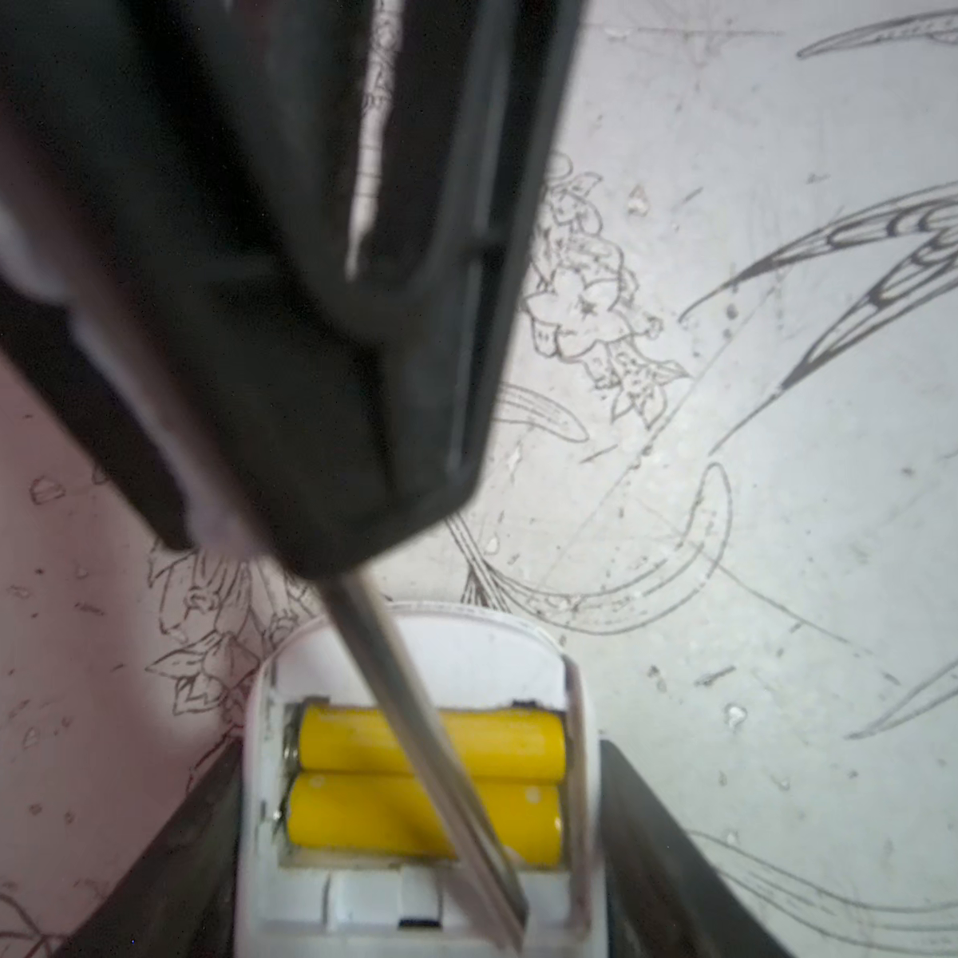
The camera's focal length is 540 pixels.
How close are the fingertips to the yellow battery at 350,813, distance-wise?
0.016 m.

